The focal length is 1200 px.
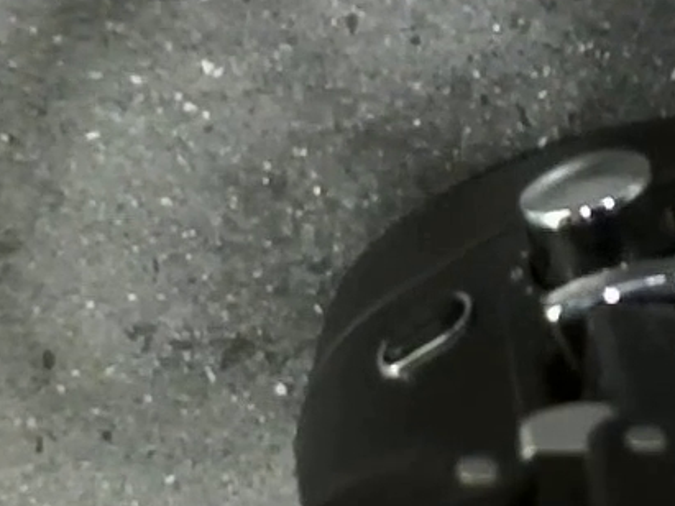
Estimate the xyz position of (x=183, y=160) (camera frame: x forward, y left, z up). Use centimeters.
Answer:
(27.0, 3.4, 2.1)

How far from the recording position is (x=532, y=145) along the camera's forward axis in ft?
0.87

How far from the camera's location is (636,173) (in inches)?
7.80

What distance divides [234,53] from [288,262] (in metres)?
0.05

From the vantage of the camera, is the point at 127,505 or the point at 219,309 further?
the point at 127,505

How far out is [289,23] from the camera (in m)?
0.26

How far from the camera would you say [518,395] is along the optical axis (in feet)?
0.64

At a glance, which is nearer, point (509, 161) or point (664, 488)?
point (664, 488)

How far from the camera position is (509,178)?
25.5 centimetres

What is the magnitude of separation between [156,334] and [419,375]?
9.6 cm

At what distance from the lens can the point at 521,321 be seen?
0.679ft

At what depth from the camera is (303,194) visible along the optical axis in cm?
27.3

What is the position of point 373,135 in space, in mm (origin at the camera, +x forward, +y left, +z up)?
(266, -8, 26)

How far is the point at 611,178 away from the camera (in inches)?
7.89

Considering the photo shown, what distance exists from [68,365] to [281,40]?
9.8cm

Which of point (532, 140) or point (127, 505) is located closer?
point (532, 140)

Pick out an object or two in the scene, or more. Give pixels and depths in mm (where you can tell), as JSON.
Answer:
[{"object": "lever", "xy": [629, 285]}, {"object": "dial", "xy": [585, 183], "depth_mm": 202}]

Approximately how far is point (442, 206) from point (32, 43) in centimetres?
9.4
